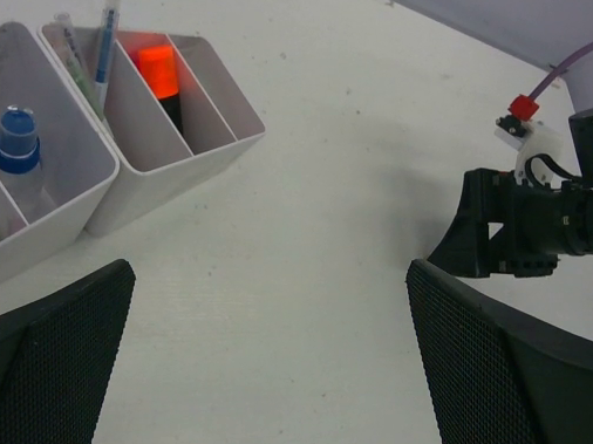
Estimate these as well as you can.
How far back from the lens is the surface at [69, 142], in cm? 24.4
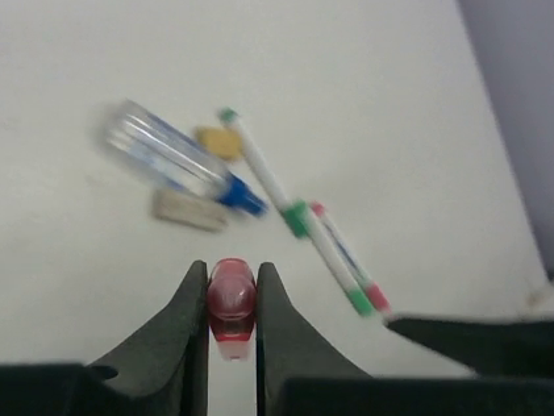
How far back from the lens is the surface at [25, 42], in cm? 32.5
